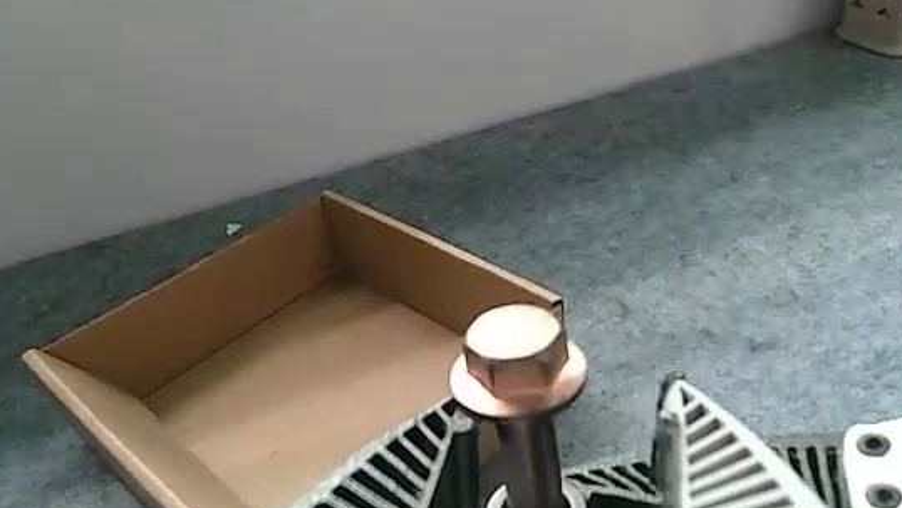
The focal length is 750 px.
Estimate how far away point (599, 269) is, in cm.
40.3
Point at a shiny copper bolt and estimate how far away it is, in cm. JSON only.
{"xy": [518, 373], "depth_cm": 10.6}
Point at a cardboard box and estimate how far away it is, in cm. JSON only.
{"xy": [237, 381], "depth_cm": 35.0}
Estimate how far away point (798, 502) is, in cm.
9.2
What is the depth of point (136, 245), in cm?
44.6
